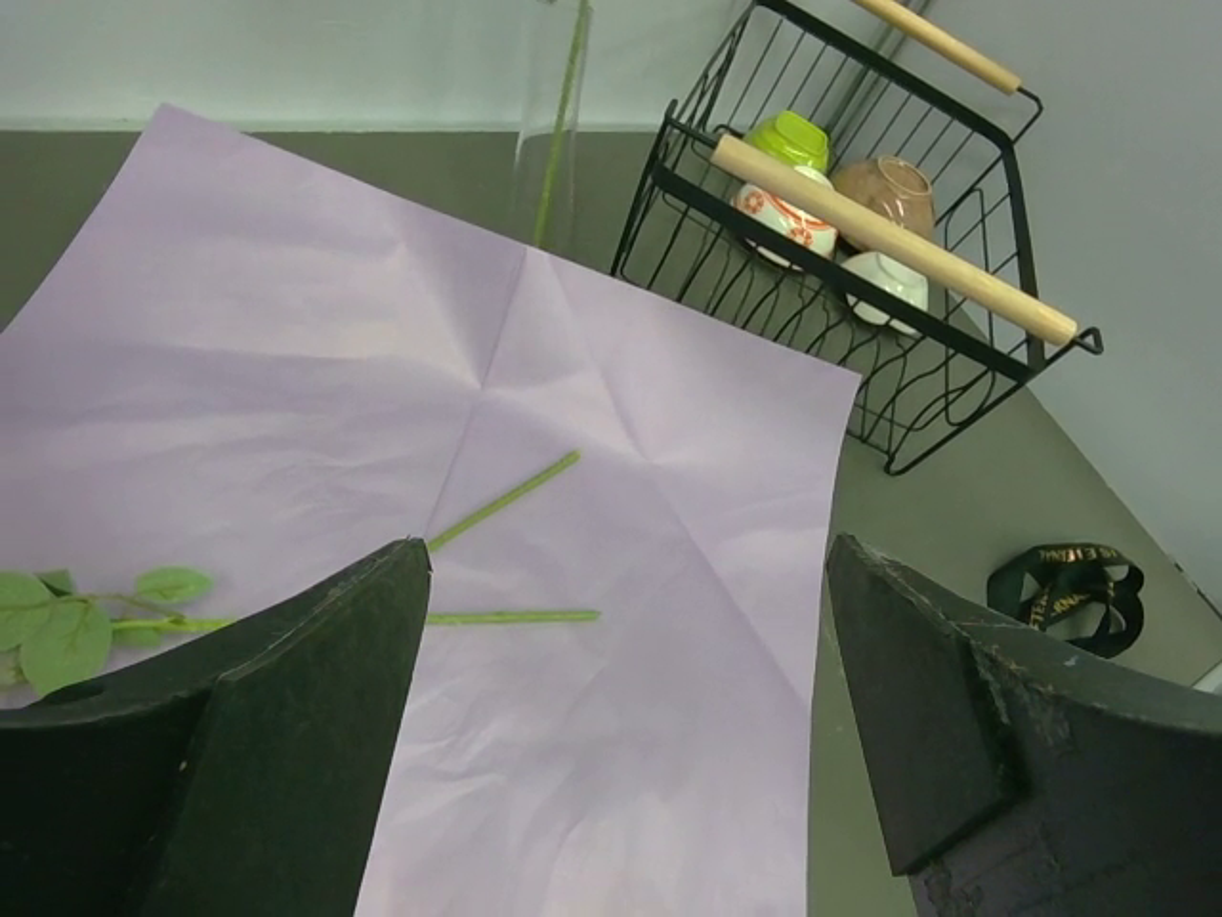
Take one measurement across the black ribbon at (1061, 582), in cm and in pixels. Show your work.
Physical size ≈ 12.0 cm
Opposite edges: (1010, 560), (1142, 618)
Apparent size = √((1142 - 1010)² + (618 - 560)²) = 144 px
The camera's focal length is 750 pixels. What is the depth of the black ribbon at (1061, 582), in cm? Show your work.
Depth = focal length × physical size / apparent size = 750 × 12.0 / 144 = 62.5 cm
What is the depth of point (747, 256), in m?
0.719
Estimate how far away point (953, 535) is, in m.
0.615
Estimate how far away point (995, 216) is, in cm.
80.8
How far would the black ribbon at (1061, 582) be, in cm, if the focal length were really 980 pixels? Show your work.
Depth = focal length × physical size / apparent size = 980 × 12.0 / 144 = 81.7 cm
